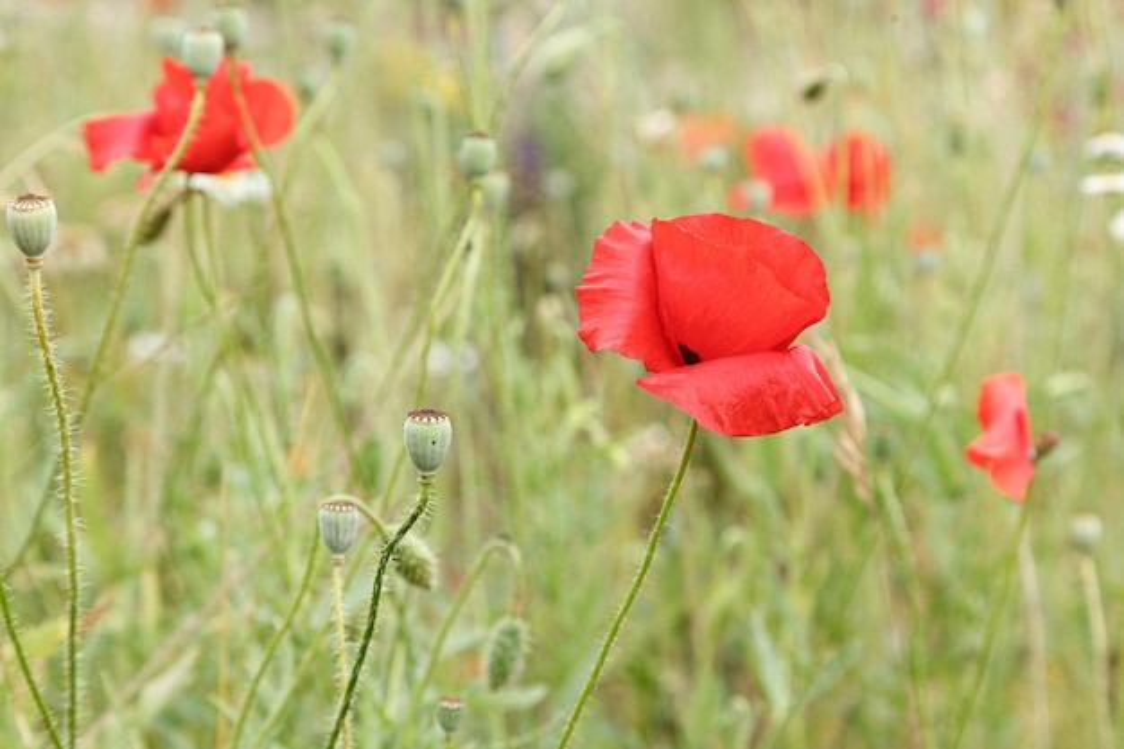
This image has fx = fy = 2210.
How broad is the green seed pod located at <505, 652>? Approximately 1 centimeter.
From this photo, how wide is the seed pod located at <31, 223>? My estimate is 1 centimeter.
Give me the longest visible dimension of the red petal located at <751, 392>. around 4 centimeters
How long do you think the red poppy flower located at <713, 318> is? It comes to about 7 centimeters.
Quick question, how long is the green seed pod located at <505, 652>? Around 2 centimeters long.
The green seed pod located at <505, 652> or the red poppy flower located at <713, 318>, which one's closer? The red poppy flower is the nearer one.
